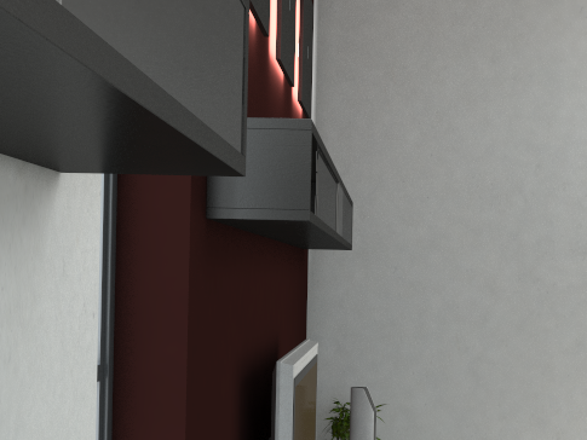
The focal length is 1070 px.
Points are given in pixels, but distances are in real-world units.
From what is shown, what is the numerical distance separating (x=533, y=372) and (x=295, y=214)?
4.27 m

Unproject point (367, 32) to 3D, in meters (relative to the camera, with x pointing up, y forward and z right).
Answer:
(1.25, 7.22, 0.50)

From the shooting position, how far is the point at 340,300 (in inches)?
281

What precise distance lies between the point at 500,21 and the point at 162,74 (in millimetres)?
6292

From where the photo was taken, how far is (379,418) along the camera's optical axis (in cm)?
708

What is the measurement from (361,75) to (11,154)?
228 inches

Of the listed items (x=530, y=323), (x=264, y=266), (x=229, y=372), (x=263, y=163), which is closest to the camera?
(x=263, y=163)

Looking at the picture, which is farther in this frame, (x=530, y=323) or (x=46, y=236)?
(x=530, y=323)

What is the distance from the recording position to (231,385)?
3770 millimetres

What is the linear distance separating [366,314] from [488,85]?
1.73 metres

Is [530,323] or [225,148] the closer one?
[225,148]

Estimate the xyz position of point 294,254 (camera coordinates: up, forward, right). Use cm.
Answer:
(-20, 615, 1)

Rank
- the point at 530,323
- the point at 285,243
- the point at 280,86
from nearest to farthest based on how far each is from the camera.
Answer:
the point at 280,86
the point at 285,243
the point at 530,323

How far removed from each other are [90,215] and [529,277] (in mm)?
5422

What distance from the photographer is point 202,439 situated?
3.20 metres

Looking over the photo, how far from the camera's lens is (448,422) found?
7032mm

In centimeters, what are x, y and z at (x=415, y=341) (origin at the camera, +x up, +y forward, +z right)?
(-81, 708, 81)

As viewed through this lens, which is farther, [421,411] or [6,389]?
[421,411]

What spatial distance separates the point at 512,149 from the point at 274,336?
8.86 feet

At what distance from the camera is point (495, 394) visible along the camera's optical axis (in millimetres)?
7016

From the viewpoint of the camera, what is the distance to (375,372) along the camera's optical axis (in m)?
7.09

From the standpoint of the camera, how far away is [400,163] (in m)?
7.15

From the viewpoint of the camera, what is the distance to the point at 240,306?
13.0 ft
